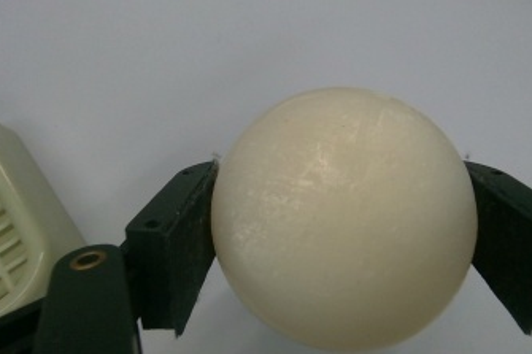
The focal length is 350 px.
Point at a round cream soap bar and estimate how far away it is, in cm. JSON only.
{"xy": [345, 219], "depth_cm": 7.2}
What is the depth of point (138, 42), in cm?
22.3
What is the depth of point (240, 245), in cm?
7.6
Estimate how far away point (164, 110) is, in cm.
20.0
